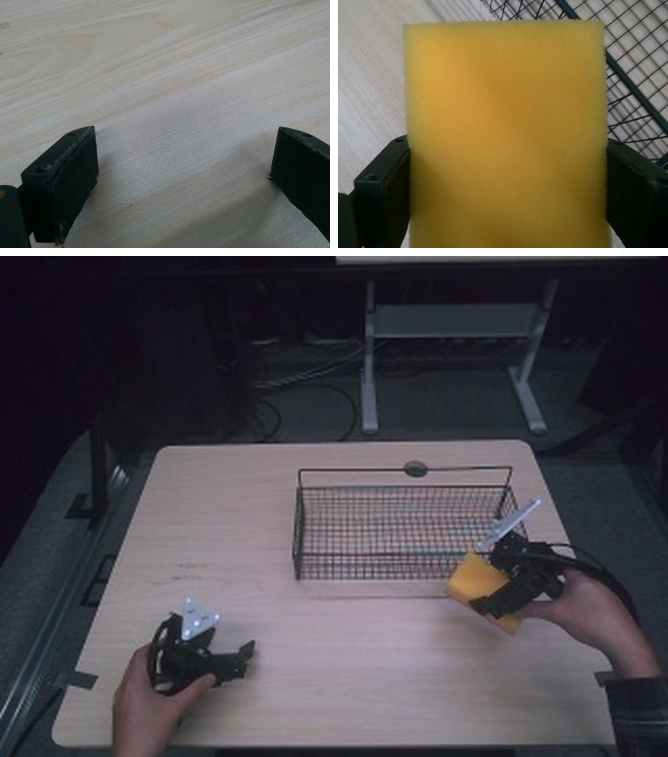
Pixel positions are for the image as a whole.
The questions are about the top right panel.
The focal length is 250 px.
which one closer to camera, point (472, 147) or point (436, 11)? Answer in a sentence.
Point (472, 147) sits closer.
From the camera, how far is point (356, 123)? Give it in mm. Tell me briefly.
179 mm, roughly.
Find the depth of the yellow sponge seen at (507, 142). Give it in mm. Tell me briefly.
Maybe 80 mm.
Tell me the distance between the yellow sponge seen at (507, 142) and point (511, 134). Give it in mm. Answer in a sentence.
The distance is about 3 mm.
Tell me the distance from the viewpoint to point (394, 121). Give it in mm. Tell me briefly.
Looks like 182 mm.
